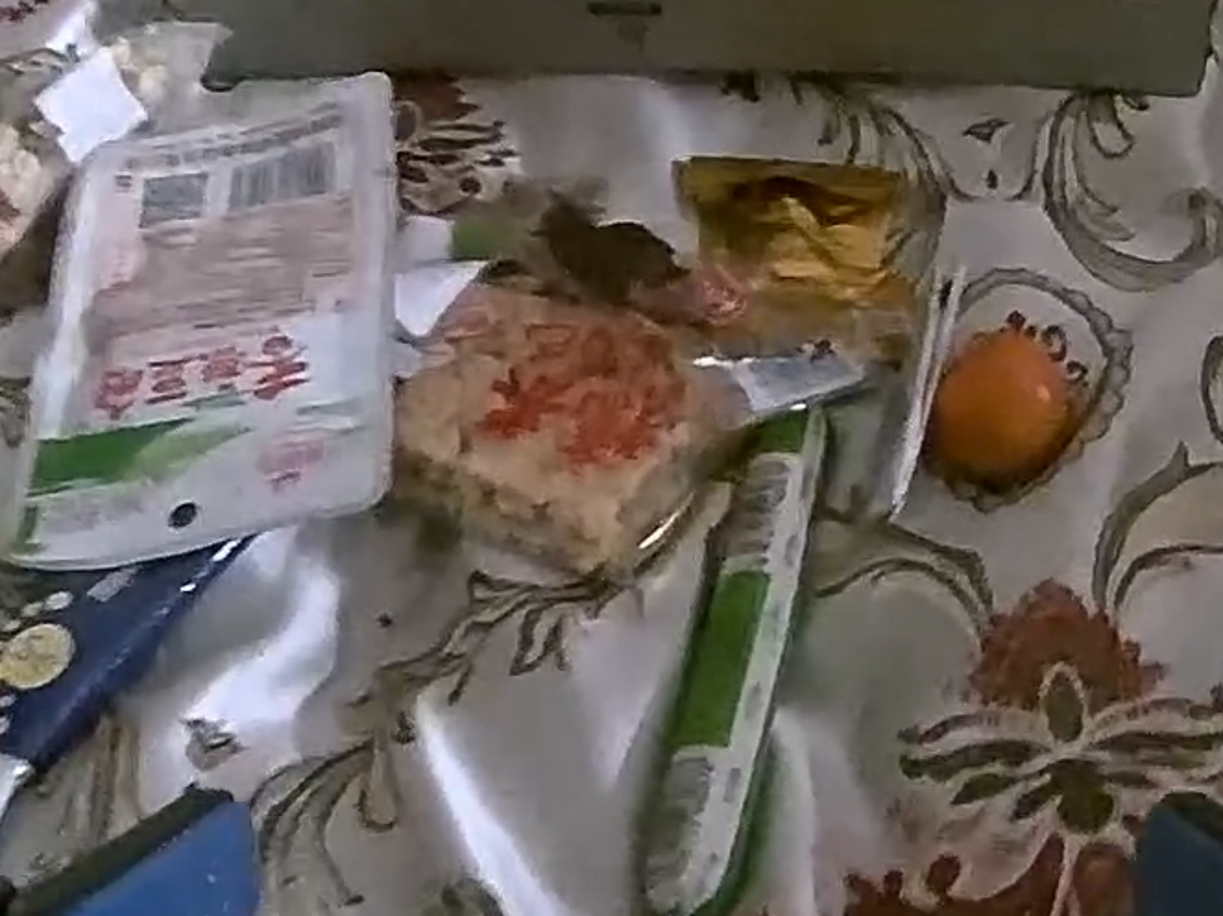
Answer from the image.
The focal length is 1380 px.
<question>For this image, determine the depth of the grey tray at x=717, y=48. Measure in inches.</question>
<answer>Approximately 16.7 inches</answer>
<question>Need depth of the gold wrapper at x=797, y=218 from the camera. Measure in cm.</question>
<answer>Approximately 38.8 centimeters</answer>
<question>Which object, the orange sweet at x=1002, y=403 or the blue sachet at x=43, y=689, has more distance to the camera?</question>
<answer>The orange sweet</answer>
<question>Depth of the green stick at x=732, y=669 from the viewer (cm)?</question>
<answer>Approximately 27.8 centimeters</answer>
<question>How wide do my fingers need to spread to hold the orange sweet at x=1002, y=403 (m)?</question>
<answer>Approximately 0.033 meters</answer>
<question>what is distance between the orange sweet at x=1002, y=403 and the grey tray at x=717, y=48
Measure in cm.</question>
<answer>Approximately 17.9 centimeters</answer>
